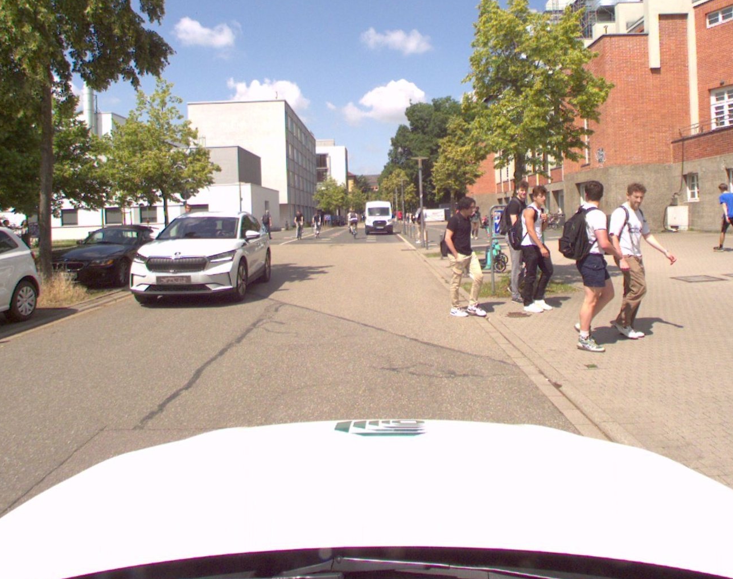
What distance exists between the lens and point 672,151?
24164 mm

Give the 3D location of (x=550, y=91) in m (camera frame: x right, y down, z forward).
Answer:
(3.36, -3.59, 9.70)

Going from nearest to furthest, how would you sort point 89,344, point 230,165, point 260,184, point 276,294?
point 89,344, point 276,294, point 230,165, point 260,184

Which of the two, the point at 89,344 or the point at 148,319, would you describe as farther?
the point at 148,319

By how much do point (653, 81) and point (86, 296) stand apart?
24.4 m

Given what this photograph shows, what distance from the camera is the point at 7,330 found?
781cm

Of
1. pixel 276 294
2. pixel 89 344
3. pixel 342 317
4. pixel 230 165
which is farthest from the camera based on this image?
pixel 230 165

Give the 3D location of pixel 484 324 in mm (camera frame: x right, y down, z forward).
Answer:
(1595, 440, 7635)

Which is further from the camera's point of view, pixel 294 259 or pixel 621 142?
pixel 621 142

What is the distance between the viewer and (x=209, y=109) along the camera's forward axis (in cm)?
6627

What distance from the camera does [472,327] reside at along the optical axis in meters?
7.31

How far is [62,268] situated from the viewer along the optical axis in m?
11.4

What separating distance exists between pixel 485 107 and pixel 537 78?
244cm

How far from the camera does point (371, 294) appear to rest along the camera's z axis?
10.6 metres

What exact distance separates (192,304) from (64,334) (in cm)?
238

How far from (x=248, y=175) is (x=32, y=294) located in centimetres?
4819

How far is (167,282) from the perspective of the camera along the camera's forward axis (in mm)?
9200

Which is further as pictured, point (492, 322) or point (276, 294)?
point (276, 294)

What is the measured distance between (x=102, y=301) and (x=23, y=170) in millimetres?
9836

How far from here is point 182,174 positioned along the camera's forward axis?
94.4ft

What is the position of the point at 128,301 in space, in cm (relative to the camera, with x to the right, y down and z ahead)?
(-443, 18, 1042)

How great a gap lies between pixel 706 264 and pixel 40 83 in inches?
521

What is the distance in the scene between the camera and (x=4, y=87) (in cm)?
905
